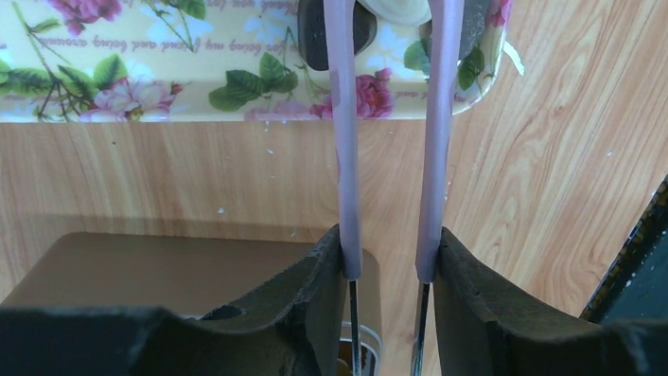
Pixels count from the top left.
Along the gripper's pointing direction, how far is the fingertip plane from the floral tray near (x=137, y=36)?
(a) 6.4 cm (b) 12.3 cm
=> a
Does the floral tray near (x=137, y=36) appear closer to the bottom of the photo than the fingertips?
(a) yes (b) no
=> b
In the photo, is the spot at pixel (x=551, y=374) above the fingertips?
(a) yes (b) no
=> b
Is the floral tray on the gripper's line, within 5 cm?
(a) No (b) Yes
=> a
